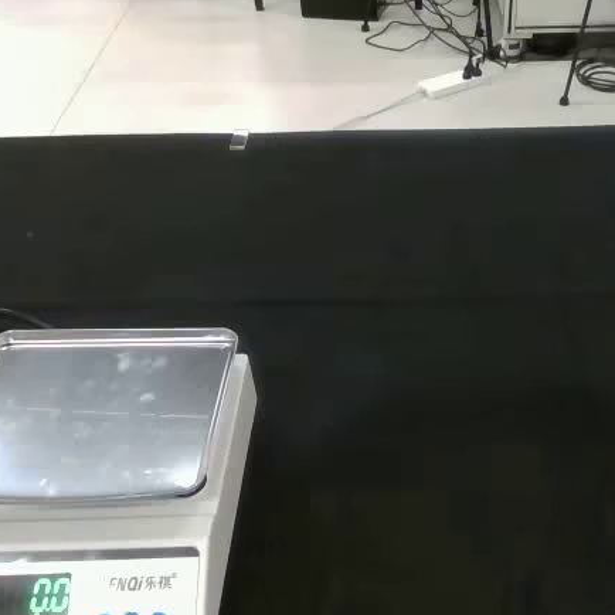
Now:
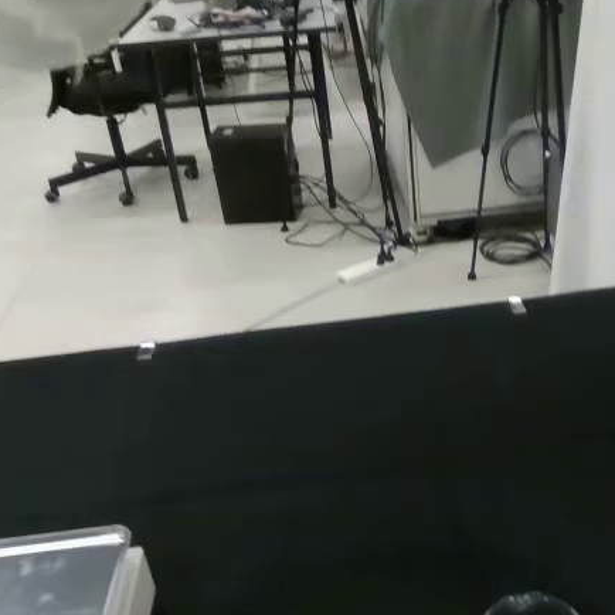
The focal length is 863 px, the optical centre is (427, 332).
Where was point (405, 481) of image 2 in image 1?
[526, 316]
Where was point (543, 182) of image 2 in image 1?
out of view
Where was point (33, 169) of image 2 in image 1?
out of view
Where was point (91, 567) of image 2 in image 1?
[195, 370]
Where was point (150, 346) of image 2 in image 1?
[244, 135]
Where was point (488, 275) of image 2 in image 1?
[581, 101]
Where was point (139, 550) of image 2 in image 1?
[244, 357]
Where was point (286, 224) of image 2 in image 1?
[368, 23]
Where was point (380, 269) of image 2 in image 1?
[466, 84]
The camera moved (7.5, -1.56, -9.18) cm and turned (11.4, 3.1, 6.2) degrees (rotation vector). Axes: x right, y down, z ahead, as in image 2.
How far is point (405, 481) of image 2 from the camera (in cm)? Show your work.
In image 1: (526, 316)
Lens distortion: small
With the camera's turn undone = (526, 316) rotated by (-11.4, -3.1, -6.2) degrees = (487, 481)
Parallax in x = 487 - 405 = 82 px
Pixels from centre = 487 - 427 = 60 px
Depth = (focal length * move right - pixels from centre * move ahead) / parallax = (863 * 7.5 - 60 * (-9.18)) / 82 = (6472.5 - (-550.8)) / 82 = 7023.3 / 82 = 85.7 cm
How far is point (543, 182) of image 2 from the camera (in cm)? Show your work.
In image 1: out of view, so can't triangulate
Depth ≈ 291.5 cm
